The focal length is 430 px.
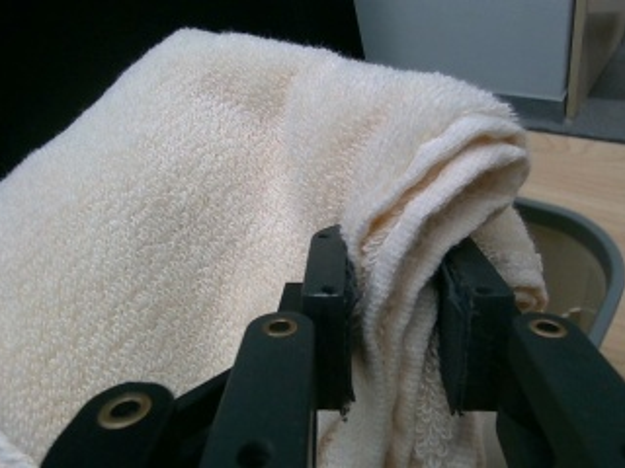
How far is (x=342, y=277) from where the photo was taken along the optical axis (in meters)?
0.079

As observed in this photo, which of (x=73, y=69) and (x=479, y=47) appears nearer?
(x=73, y=69)

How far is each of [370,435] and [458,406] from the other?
0.020 meters

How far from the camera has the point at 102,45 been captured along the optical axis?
32.37 inches

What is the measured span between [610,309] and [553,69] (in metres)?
1.284

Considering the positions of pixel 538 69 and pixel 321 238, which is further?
pixel 538 69

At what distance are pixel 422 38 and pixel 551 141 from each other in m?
1.097

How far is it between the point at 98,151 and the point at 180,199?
0.031 metres

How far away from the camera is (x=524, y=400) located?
65mm

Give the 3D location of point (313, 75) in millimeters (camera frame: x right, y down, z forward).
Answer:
(0, -40, 106)

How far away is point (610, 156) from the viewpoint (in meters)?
0.311

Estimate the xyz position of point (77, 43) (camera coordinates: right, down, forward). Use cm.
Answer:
(-42.1, -34.3, 79.9)

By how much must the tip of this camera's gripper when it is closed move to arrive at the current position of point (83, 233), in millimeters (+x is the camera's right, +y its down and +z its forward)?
(-76, -7, 0)

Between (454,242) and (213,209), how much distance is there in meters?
0.062

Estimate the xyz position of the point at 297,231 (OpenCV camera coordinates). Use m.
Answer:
(-0.003, -0.001, 0.105)

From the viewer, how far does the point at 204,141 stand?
0.115 metres

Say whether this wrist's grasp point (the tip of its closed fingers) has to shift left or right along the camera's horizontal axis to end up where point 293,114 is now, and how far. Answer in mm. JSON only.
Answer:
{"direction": "left", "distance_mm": 24}

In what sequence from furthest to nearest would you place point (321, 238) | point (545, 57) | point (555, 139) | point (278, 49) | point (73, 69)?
1. point (545, 57)
2. point (73, 69)
3. point (555, 139)
4. point (278, 49)
5. point (321, 238)

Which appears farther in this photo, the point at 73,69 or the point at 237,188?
the point at 73,69

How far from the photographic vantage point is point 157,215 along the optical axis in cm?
10.8

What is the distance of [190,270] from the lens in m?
0.109

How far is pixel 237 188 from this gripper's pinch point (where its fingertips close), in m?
0.043

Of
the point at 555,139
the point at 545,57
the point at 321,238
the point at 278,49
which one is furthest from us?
the point at 545,57

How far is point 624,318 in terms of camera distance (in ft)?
0.733

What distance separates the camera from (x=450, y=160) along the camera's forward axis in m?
0.081

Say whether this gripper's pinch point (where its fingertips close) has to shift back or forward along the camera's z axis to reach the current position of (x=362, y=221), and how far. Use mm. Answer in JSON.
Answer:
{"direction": "back", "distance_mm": 23}

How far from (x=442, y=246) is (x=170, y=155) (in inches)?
2.88
